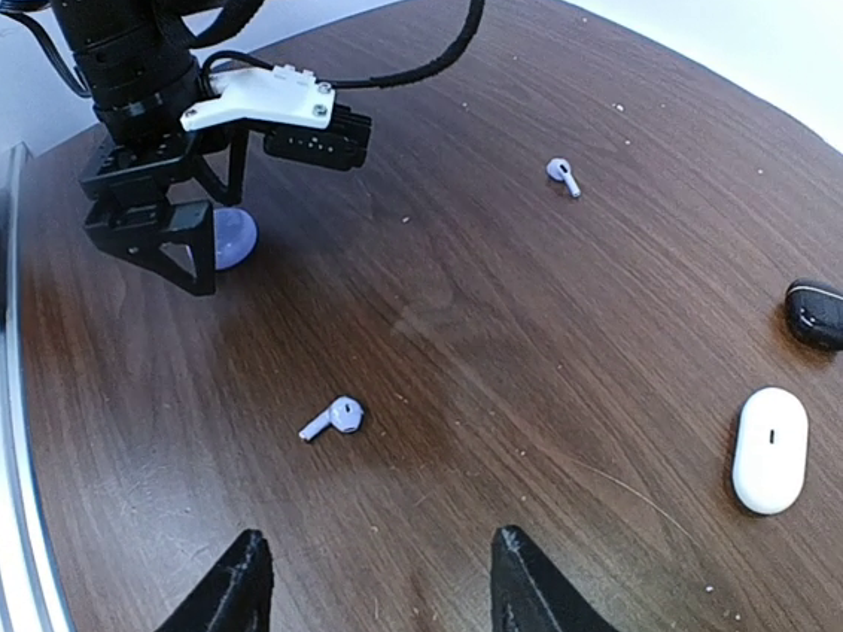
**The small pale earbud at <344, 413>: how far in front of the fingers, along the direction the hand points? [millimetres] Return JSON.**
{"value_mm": 135}

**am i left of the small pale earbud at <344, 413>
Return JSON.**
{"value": false}

